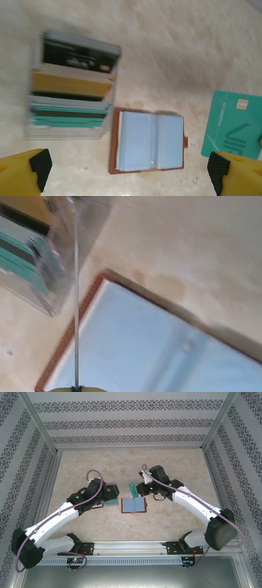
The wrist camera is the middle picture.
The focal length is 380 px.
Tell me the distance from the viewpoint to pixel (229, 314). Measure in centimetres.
About 25.3 centimetres

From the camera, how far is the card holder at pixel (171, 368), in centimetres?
About 24.6 centimetres

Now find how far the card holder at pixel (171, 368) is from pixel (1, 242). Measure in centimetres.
About 14.3 centimetres

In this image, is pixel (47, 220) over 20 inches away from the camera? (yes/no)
No

